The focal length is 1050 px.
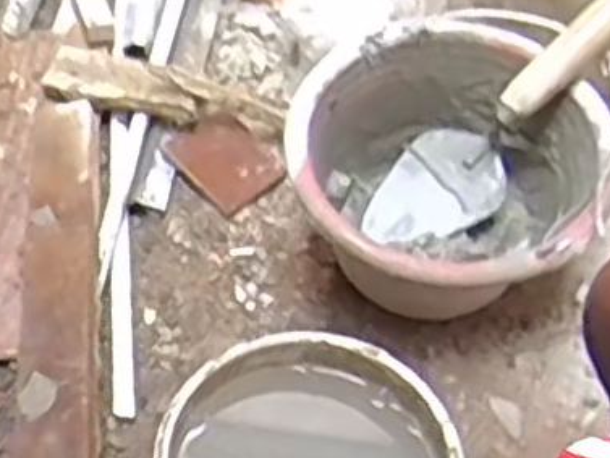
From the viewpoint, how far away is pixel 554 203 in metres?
0.865

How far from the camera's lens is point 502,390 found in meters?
0.855

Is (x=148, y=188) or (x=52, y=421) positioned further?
(x=148, y=188)

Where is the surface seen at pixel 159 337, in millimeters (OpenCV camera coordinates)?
(-123, 92, 880)

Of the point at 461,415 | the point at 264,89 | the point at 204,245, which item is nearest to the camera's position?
the point at 461,415

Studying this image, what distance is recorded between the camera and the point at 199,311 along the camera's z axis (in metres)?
0.891

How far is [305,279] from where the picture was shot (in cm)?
91.2

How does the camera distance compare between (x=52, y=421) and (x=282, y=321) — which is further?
(x=282, y=321)

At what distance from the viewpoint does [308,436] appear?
70.5 centimetres

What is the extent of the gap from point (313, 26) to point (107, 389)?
40.3cm

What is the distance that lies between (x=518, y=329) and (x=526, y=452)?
0.102 metres

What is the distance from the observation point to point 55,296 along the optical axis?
0.823 metres

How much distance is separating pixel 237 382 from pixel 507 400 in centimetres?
26.1

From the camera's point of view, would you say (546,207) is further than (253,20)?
No

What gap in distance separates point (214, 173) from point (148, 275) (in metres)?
0.116

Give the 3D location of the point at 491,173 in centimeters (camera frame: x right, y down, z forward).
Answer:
(14.9, -4.4, 85.7)

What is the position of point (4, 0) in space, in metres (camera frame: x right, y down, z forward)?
(-0.316, -0.240, 1.086)

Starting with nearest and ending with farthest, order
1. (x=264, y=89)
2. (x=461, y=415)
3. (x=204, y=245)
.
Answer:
1. (x=461, y=415)
2. (x=204, y=245)
3. (x=264, y=89)

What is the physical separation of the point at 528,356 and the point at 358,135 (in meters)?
0.230

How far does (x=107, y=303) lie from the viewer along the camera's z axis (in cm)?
88.4

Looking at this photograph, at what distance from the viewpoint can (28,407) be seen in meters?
0.779

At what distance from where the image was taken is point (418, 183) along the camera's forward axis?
86.3cm

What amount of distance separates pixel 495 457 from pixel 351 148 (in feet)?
0.916
